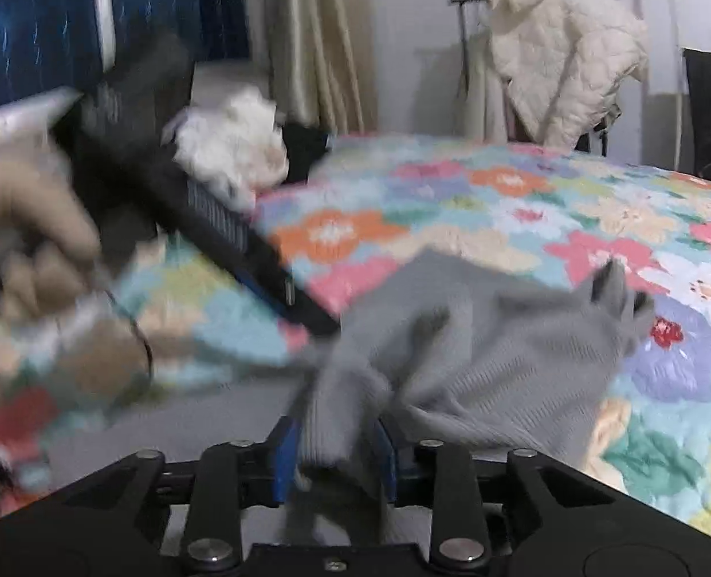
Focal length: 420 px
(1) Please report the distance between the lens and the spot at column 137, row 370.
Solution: ~32.0 centimeters.
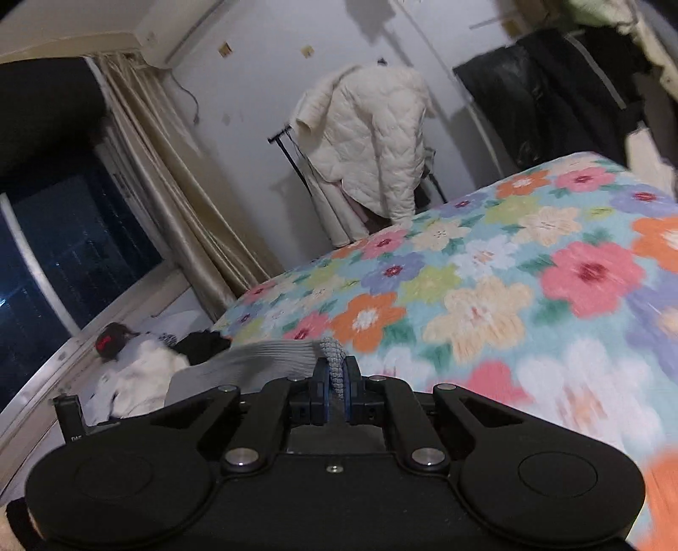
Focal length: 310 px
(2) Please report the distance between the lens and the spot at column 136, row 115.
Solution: ~122.9 centimeters.
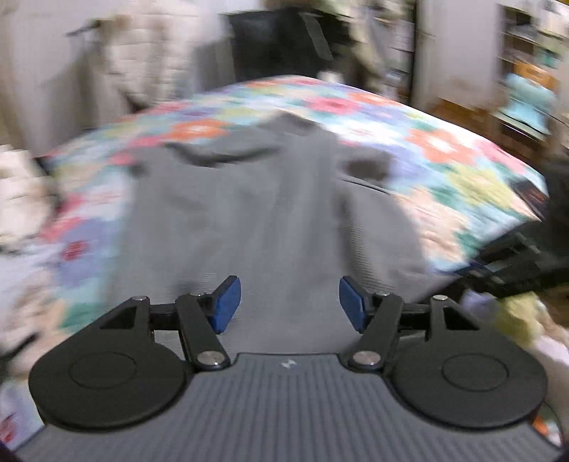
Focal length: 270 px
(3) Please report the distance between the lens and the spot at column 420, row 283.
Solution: ~25.7 centimeters.
